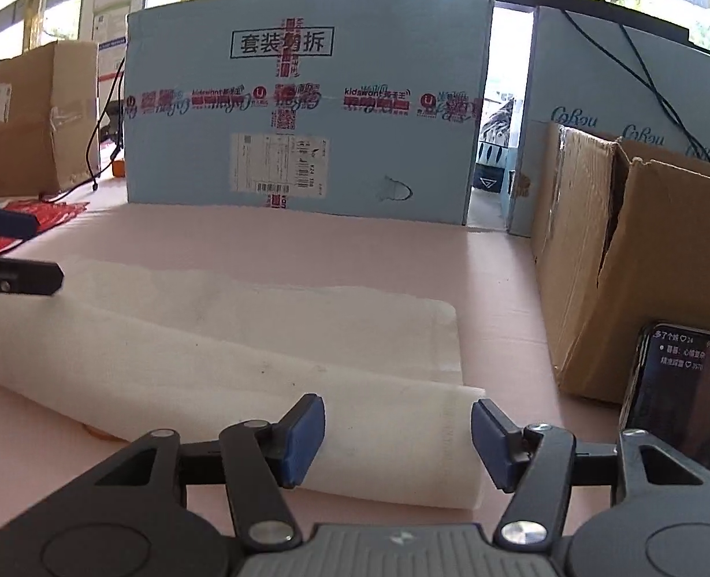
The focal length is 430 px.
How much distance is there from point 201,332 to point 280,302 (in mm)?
70

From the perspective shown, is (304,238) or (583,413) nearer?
(583,413)

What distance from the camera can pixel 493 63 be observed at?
1.509 ft

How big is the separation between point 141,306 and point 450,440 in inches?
9.44

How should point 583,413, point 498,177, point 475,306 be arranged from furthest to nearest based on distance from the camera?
point 498,177
point 475,306
point 583,413

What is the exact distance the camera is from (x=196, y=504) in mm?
152

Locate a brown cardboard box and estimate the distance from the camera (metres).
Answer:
[687, 263], 0.148 metres

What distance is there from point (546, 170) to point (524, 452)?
0.387m

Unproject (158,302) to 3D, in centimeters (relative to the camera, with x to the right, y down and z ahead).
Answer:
(-14.7, 0.9, 29.9)

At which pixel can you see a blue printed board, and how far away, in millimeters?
(305, 112), 481 millimeters

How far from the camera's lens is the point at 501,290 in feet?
1.150

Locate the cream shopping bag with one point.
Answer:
(236, 350)

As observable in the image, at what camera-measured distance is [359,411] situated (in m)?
0.160

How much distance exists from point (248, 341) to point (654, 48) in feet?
1.689

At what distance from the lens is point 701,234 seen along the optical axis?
13.9cm

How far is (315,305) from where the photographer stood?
316 millimetres

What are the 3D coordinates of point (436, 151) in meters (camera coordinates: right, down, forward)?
(0.091, -0.157, 0.471)

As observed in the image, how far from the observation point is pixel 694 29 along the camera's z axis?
2329mm

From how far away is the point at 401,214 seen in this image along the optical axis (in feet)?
1.672

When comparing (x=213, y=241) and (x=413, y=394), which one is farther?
(x=213, y=241)
